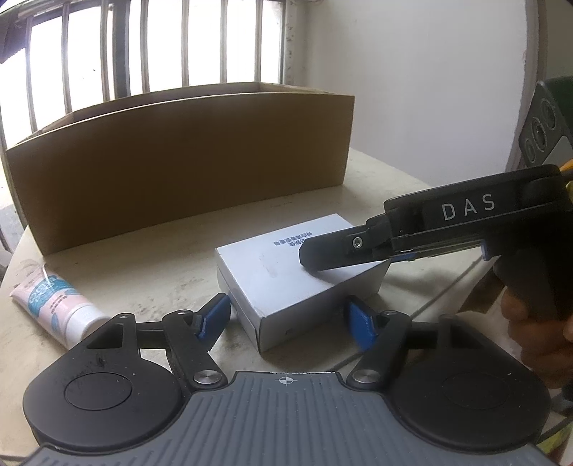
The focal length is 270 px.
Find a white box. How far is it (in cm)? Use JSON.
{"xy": [279, 301], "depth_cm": 12.3}
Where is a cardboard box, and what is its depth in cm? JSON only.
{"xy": [122, 165], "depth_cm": 19.6}
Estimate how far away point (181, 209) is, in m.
0.256
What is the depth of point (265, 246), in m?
0.154
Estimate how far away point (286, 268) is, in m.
0.141
